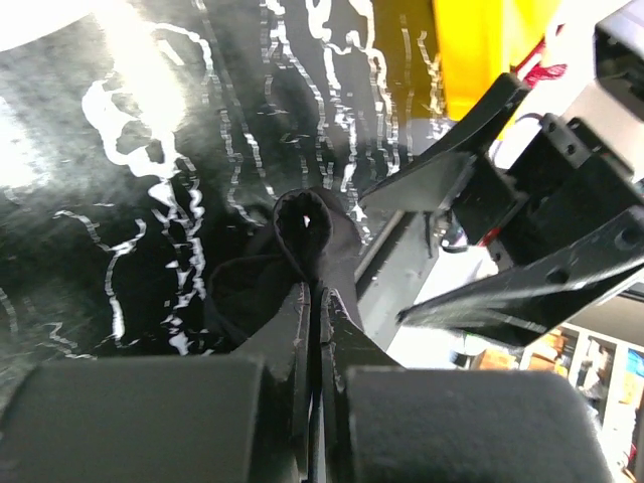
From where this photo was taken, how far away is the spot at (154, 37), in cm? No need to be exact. 14 centimetres
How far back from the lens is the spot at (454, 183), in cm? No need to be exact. 27 centimetres
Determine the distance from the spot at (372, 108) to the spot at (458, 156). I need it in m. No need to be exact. 0.07 metres
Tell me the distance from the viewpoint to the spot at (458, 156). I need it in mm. 251 millimetres
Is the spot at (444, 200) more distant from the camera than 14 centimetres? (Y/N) Y
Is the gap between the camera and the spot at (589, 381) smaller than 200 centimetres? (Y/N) N
